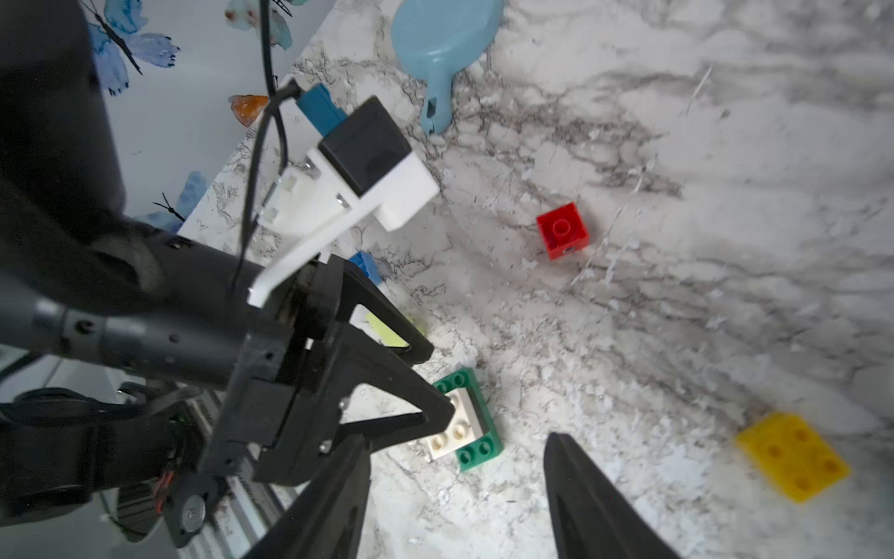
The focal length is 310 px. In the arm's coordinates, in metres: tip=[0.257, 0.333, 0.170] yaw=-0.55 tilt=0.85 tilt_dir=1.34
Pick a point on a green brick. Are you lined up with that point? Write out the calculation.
Green brick: pixel (485, 449)
Where the gripper would land if it went straight down: (522, 418)
Error right in the picture ≈ -0.027 m
Error up in the picture ≈ -0.020 m
Picture right, in the arm's axes = (cos(yaw), sin(yaw)) = (cos(-0.55), sin(-0.55)) = (0.853, -0.523)
Picture up, in the arm's axes = (-sin(yaw), cos(yaw)) = (0.523, 0.853)
Move = error right * picture right + error up * picture up = -0.027 * (0.853, -0.523) + (-0.020) * (0.523, 0.853) = (-0.033, -0.003) m
Target = tip + move = (0.257, 0.333) + (-0.033, -0.003) = (0.224, 0.330) m
Length of the move = sqrt((-0.033)^2 + (-0.003)^2) = 0.033 m
Lined up (within 0.02 m)? 0.033 >= 0.02, so no
